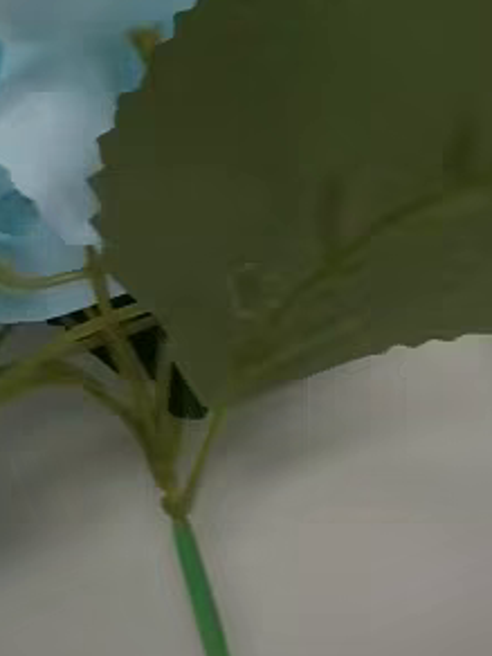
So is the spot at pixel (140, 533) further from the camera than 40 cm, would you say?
no
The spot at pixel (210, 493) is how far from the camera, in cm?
around 19.1 cm
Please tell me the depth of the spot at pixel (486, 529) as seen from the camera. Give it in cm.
around 21.1 cm
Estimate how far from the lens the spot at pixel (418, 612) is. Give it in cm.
around 20.2 cm
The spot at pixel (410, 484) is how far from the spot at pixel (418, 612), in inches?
around 1.1 in
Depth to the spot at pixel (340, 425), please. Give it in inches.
around 8.0 in
